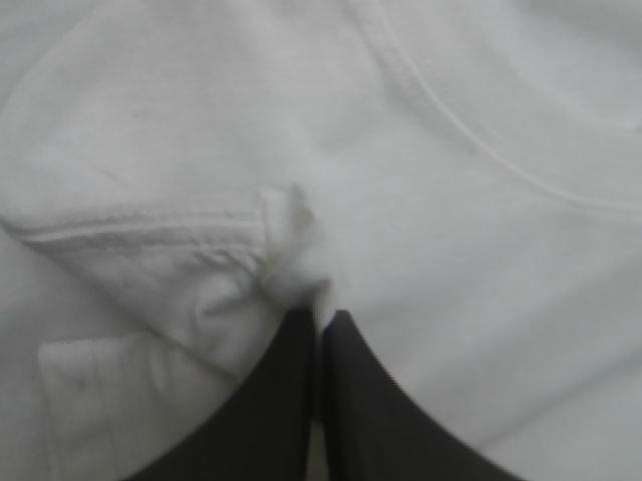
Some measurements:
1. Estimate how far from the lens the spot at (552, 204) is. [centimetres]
13 cm
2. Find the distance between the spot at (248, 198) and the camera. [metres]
0.12 m
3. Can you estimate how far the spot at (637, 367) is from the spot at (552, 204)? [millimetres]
55 mm
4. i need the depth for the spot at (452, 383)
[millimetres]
137 mm
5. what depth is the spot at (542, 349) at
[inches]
5 in
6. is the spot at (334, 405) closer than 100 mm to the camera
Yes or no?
yes
